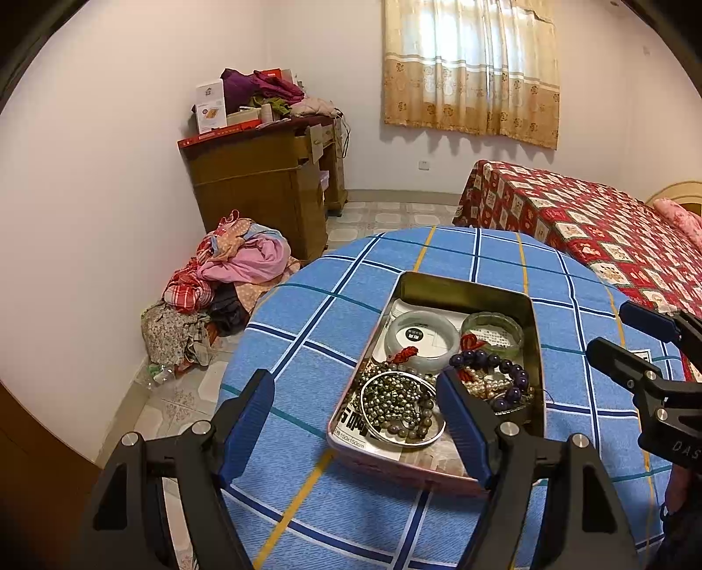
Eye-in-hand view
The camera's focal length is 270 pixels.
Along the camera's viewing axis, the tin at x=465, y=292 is 0.9 ft out.
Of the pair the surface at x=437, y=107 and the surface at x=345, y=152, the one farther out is the surface at x=345, y=152.
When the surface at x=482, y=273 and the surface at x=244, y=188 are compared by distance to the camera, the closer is the surface at x=482, y=273.
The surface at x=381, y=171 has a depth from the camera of 6.8 ft.
